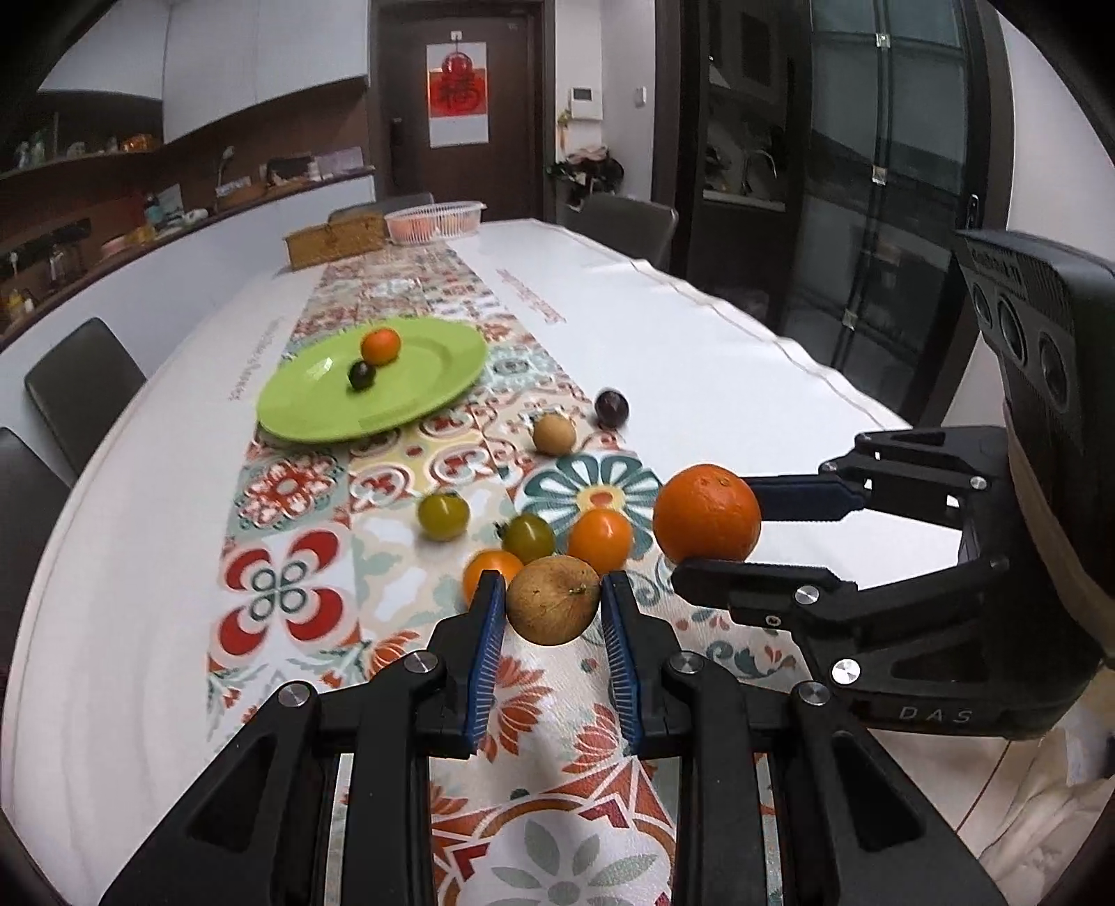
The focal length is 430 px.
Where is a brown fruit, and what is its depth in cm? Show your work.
Pixel: (555, 592)
Edges: (552, 555), (552, 645)
Apparent size = 645 - 555 = 90 px
Actual size ~ 2.6 cm
Depth = focal length * actual size / apparent size = 430 * 2.6 / 90 = 12.4 cm
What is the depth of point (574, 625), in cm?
11.6
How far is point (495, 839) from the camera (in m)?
0.119
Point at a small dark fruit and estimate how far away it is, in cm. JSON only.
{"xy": [613, 410], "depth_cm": 30.3}
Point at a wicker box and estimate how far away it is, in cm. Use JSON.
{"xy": [362, 234], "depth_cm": 87.0}
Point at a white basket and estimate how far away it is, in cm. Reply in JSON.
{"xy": [419, 224], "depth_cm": 87.0}
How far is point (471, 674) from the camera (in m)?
0.080
